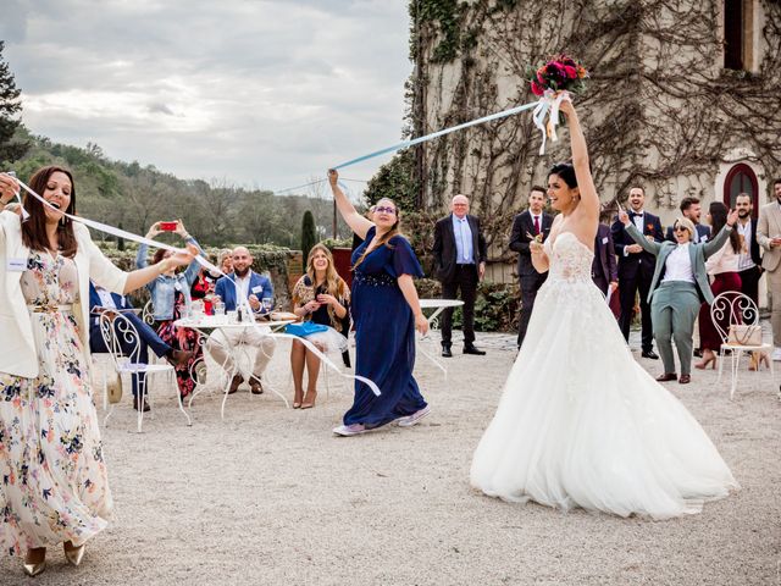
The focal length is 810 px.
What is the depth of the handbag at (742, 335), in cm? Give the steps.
Edge pixels: (728, 334), (762, 335)
True size ≈ 33.5 cm
Size in the image = √((762 − 728)² + (335 − 334)²) = 34 px
Distance from the camera = focal length × true size / size in the image = 810 × 33.5 / 34 = 798.1 cm
